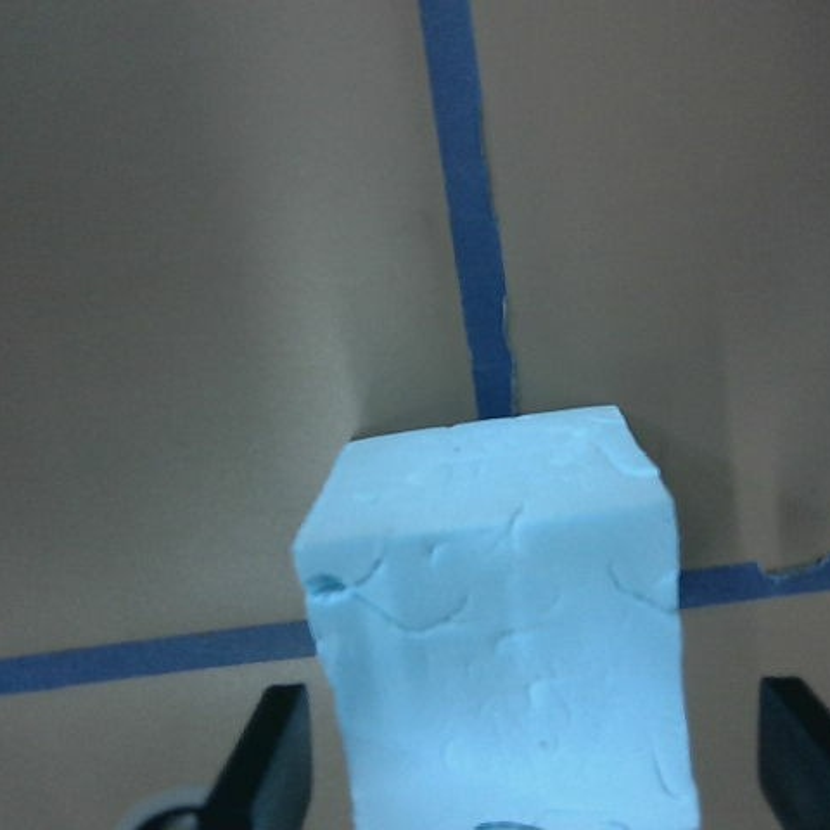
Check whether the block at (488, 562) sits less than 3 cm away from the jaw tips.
No.
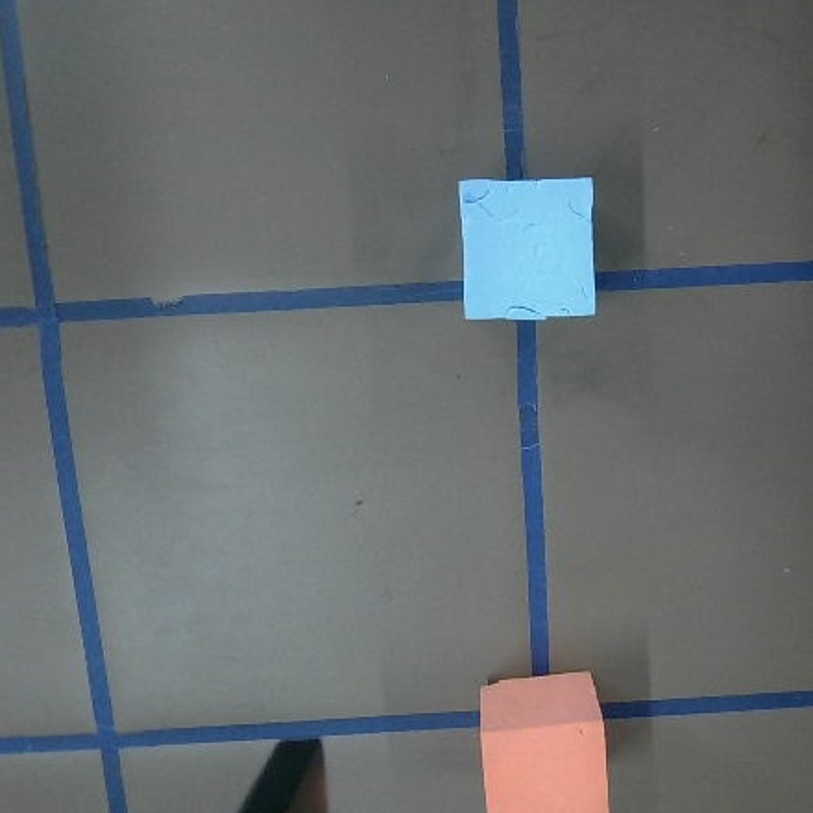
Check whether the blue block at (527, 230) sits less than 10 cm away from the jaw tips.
No.
